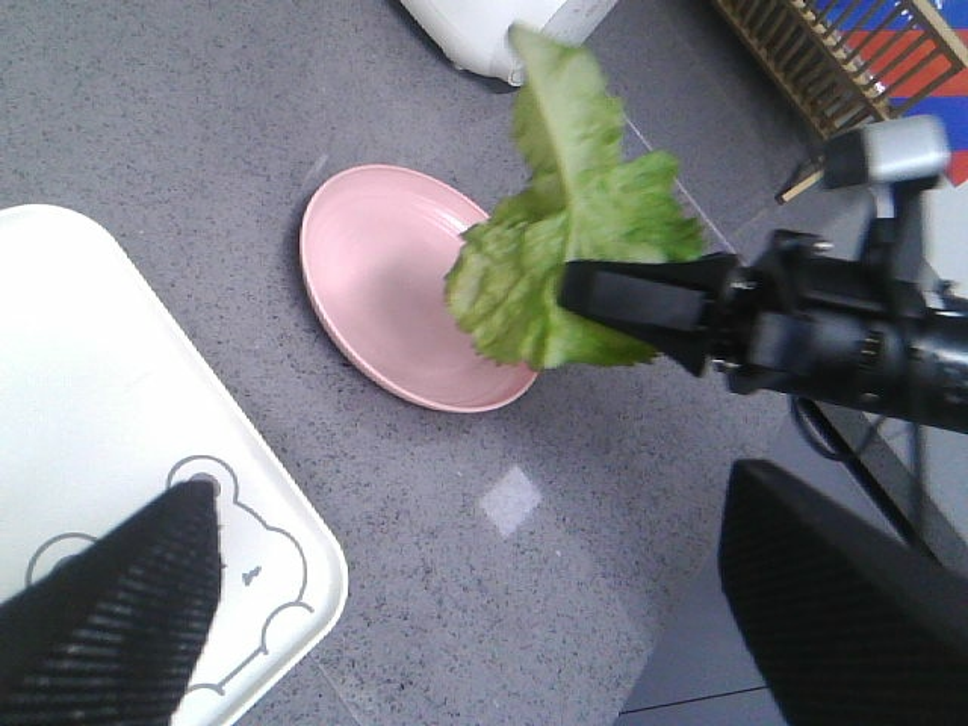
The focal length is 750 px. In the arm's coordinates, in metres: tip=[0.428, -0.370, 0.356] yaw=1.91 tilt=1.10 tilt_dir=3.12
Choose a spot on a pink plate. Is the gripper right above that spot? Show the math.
Pink plate: pixel (381, 241)
Going straight down, the gripper lands at: (61, 722)
Gap right in the image ≈ 0.123 m
Gap up in the image ≈ 0.316 m
Image right, in the arm's axes = (cos(yaw), sin(yaw)) = (cos(1.91), sin(1.91)) = (-0.333, 0.943)
Image up, in the arm's axes = (-sin(yaw), cos(yaw)) = (-0.943, -0.333)
Move = gap right × image right + gap up × image up = 0.123 × (-0.333, 0.943) + 0.316 × (-0.943, -0.333) = (-0.339, 0.011) m
Target = tip + move = (0.428, -0.370) + (-0.339, 0.011) = (0.089, -0.359) m
Length of the move = √((-0.339)² + 0.011²) = 0.339 m
Lined up (within 0.02 m)? 0.339 ≥ 0.02, so no
